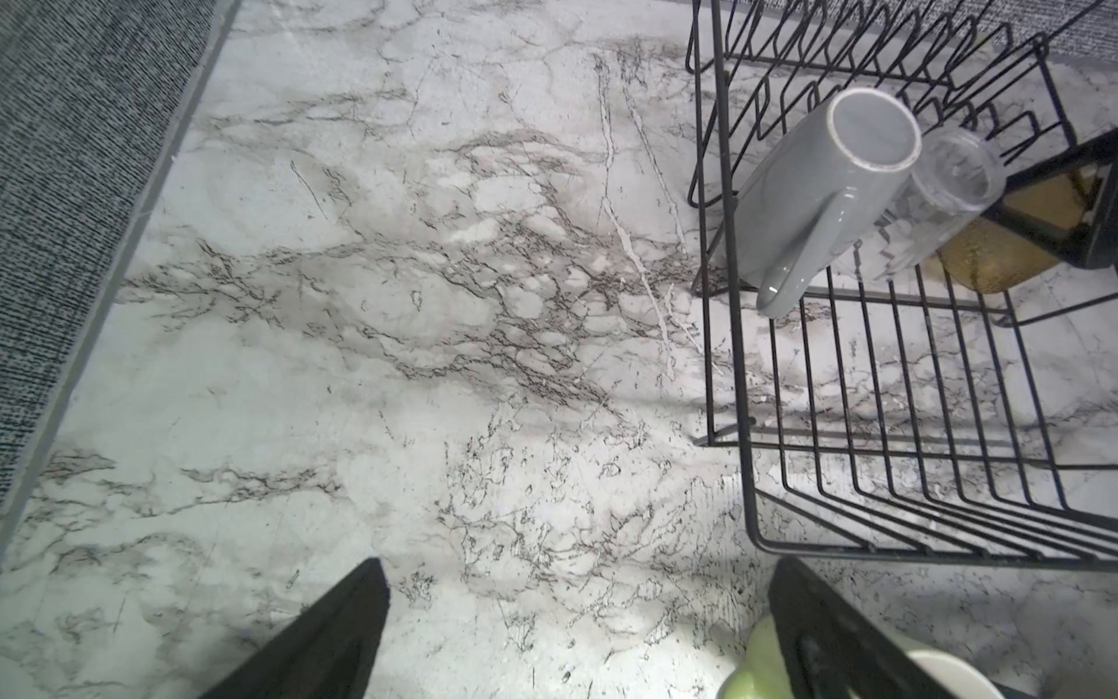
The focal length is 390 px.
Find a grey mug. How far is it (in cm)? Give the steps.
Pixel: (821, 187)
Edges: (771, 151), (860, 235)
Span in pixels = √((860 − 771)² + (235 − 151)²) = 122 px
Actual span ≈ 6.8 cm
Depth = focal length × actual span ÷ span in pixels = 390 × 6.8 ÷ 122 = 21.7 cm
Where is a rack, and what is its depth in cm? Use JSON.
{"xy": [883, 396], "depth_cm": 30.2}
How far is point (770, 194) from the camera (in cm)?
23.7
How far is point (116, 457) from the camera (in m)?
0.248
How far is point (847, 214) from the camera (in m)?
0.211
